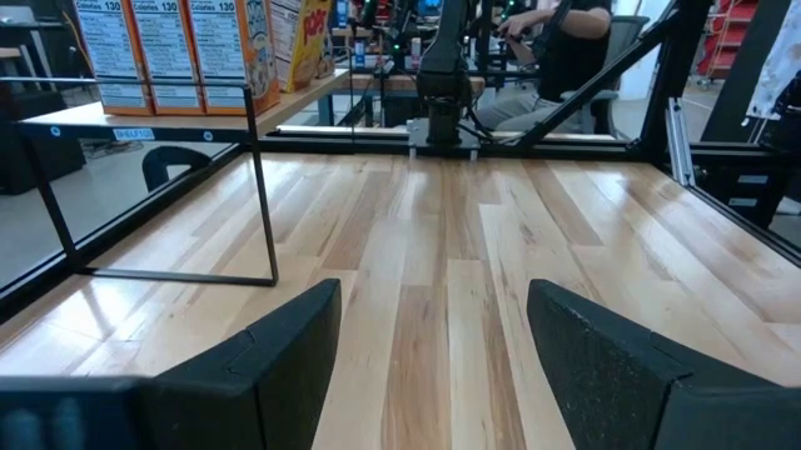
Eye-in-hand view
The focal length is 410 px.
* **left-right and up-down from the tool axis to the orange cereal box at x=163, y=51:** left: 0.204 metres, then up: 0.079 metres
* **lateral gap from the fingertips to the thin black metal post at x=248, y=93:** left: 0.128 metres
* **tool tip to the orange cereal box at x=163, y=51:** 0.336 metres
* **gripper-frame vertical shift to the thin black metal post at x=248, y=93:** up: 0.048 metres
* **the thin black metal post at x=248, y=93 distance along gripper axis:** 0.225 metres
